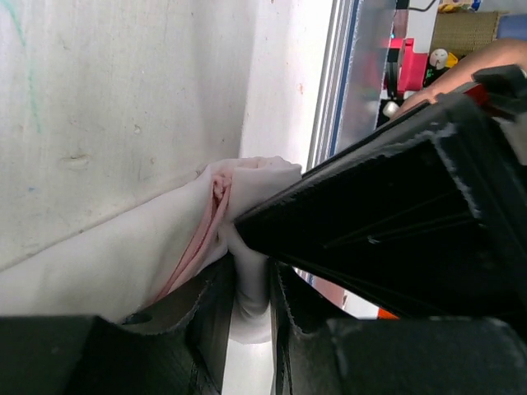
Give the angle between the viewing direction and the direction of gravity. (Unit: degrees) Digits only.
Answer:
69
